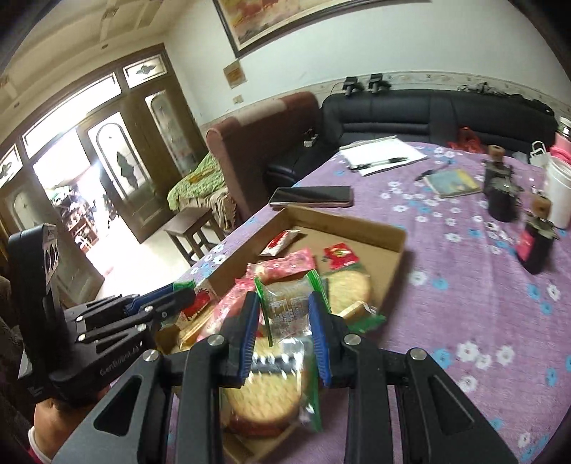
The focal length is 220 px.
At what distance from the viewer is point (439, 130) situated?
91.3cm

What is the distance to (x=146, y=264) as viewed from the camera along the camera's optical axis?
2093mm

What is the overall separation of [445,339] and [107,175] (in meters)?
3.248

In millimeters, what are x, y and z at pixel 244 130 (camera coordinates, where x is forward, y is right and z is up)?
(1218, -245, 672)

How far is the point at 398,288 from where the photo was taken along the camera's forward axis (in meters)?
0.227

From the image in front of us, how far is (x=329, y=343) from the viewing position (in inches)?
2.96

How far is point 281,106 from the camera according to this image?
4.464 feet

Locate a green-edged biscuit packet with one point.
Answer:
(286, 303)

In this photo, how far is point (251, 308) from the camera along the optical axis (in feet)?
0.333

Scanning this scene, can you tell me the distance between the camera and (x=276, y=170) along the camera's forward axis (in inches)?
53.11

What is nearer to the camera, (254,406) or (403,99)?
(254,406)

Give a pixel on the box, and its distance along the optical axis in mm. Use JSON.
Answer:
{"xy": [343, 223], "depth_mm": 306}

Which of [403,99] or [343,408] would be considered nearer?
[343,408]

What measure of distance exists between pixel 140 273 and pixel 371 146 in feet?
7.771

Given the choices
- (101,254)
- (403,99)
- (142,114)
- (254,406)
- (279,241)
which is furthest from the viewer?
(101,254)

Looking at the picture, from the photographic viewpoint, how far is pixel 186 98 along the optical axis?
2.585m

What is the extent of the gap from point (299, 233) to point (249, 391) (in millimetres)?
261

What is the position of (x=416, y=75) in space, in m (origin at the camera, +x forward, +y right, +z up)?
(0.959, 0.894, 1.115)

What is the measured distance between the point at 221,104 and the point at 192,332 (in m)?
2.889
